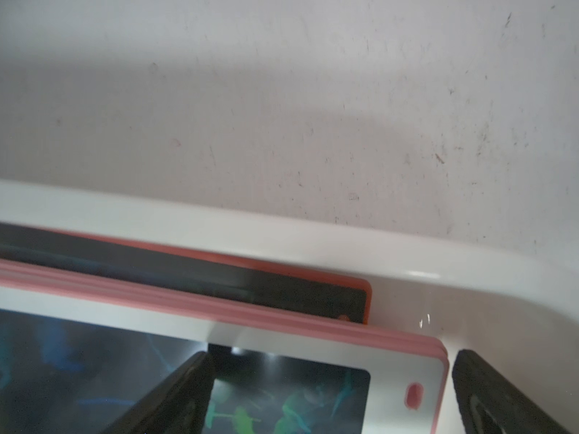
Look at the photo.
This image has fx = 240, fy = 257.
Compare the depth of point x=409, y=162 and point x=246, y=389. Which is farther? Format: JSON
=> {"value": "point x=409, y=162"}
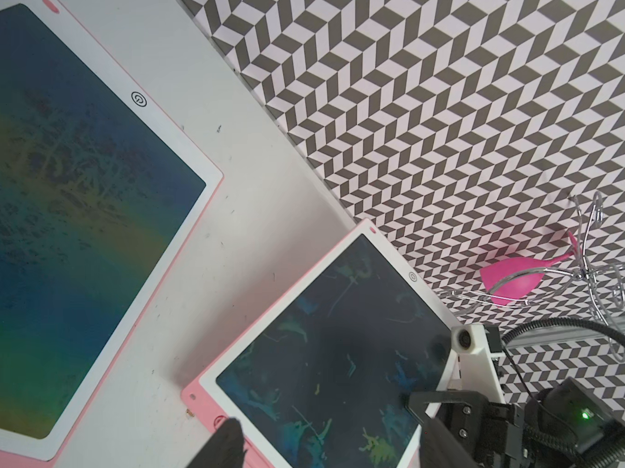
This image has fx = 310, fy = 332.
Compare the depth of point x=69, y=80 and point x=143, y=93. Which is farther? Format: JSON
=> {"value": "point x=143, y=93"}
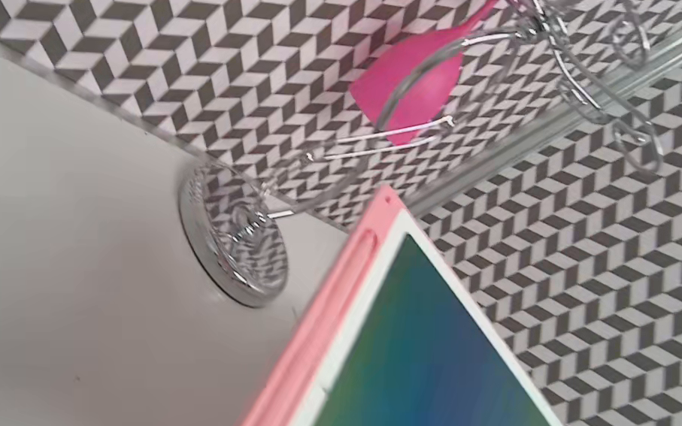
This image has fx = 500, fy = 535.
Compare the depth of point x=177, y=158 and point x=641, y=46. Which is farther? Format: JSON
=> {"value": "point x=641, y=46"}
